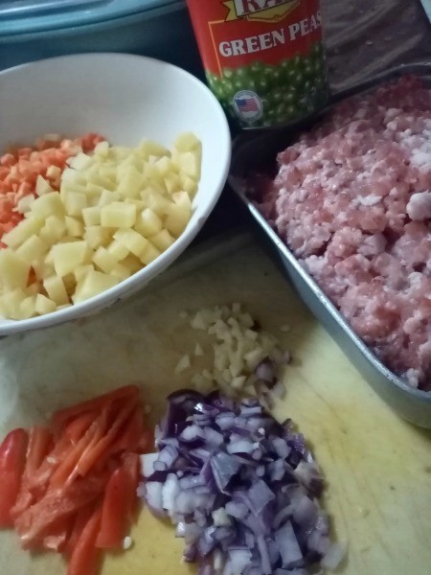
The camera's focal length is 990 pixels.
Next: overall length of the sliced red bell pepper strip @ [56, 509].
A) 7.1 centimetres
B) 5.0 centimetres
B)
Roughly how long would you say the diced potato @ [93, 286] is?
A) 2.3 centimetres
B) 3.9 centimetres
A)
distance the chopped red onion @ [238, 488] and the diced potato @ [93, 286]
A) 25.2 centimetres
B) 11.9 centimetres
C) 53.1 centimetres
B)
